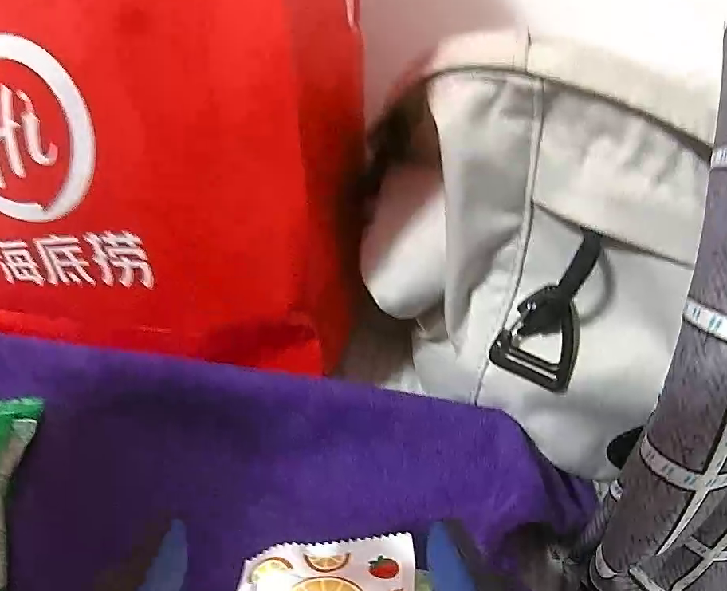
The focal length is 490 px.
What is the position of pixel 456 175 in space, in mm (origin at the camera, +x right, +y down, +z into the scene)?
(32, -42, 166)

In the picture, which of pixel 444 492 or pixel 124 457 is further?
pixel 124 457

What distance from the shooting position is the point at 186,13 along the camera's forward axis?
0.400 ft

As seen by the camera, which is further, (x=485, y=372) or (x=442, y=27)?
(x=442, y=27)

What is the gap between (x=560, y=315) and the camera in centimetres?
17.2

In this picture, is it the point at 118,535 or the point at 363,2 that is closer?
the point at 118,535

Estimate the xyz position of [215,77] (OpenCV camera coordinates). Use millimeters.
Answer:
(-42, -69, 136)

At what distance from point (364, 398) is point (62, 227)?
0.482 ft

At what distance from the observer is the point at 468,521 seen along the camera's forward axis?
0.16 meters

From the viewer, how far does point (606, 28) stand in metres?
0.21

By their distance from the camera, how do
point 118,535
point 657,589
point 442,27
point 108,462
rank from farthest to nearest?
point 442,27 > point 108,462 > point 118,535 > point 657,589

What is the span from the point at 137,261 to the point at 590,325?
17.5 centimetres

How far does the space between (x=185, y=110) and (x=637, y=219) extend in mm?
147

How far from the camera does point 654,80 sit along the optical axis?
0.416 feet

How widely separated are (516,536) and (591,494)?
7.0cm

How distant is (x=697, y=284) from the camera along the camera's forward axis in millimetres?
112

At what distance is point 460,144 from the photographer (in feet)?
0.52

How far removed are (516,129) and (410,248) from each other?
0.07 metres

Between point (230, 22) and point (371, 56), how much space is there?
0.13m

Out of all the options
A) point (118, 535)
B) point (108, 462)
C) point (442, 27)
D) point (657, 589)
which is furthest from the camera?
point (442, 27)

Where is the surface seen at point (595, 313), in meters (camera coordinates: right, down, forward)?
(0.085, 0.003, 0.166)

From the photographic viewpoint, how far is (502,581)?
0.259ft

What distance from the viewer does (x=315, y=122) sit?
0.16m
